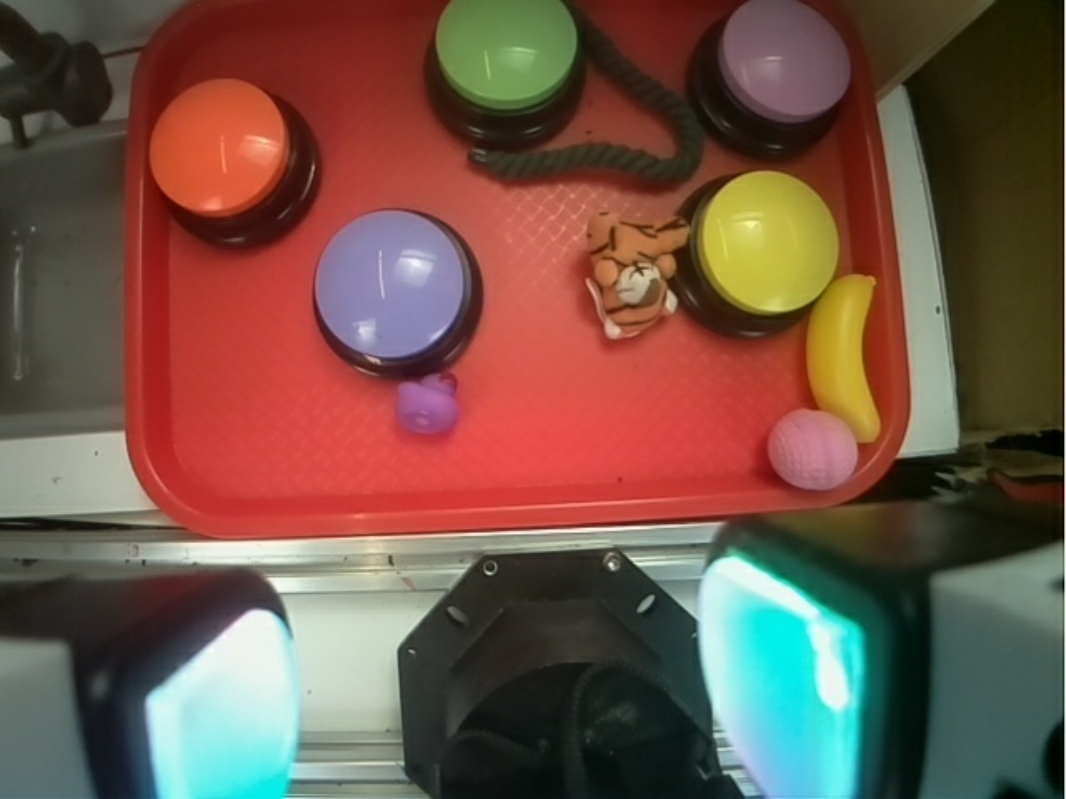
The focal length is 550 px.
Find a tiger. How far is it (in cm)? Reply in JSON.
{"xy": [635, 265], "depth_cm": 26.7}
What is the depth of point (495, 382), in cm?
29.0
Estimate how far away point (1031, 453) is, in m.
0.272
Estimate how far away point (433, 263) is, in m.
0.259
